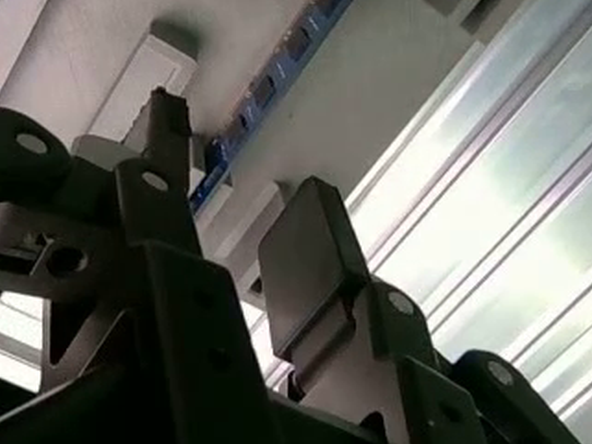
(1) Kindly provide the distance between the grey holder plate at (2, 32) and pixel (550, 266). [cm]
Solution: 22 centimeters
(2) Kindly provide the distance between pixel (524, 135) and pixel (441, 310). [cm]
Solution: 8 centimeters
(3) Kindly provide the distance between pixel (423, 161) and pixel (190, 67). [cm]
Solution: 9 centimeters
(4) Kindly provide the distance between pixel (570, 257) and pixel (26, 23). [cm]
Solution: 22 centimeters
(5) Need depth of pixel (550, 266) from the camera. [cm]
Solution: 30 centimeters
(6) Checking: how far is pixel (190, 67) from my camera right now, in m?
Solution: 0.22 meters
